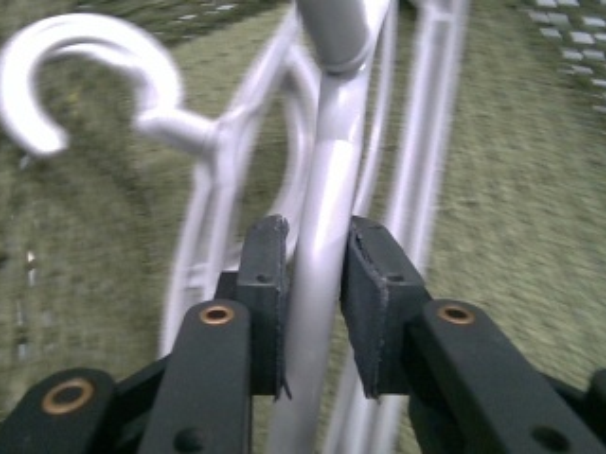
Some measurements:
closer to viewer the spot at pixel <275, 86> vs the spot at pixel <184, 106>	The spot at pixel <275, 86>.
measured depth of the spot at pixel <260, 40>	27 centimeters.
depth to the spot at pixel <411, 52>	25 centimeters.
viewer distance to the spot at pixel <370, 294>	8 centimeters.
